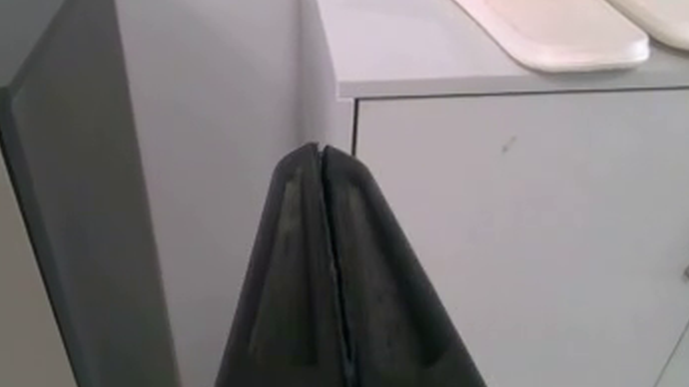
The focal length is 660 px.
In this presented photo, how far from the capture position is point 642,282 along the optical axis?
526 millimetres

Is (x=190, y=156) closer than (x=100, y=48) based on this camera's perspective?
No

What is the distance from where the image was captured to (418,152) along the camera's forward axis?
1.361 feet

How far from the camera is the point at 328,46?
0.42 metres

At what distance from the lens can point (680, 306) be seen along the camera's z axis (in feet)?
1.81

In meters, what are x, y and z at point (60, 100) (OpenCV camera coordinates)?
(-0.203, -0.066, 0.446)

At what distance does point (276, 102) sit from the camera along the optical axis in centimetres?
74.6

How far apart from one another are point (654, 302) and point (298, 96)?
40.6cm

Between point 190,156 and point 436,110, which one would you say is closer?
point 436,110

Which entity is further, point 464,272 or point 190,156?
point 190,156

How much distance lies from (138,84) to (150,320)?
29.3 cm

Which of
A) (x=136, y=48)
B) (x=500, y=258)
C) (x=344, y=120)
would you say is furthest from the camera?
(x=136, y=48)

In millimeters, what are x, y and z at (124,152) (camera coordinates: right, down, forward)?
(-233, -43, 668)

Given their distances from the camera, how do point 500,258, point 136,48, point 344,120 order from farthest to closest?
point 136,48 → point 500,258 → point 344,120

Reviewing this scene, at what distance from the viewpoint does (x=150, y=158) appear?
76.5 centimetres

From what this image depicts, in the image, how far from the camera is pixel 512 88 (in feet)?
1.31

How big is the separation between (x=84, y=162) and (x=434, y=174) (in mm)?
276

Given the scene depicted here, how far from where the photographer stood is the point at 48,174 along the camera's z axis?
419 millimetres

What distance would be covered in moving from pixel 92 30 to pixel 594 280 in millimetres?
455

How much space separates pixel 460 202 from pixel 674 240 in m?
0.17

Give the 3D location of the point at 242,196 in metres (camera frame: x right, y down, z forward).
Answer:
(-0.131, 0.004, 0.822)

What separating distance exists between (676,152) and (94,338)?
1.496 ft

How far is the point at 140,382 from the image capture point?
713 mm
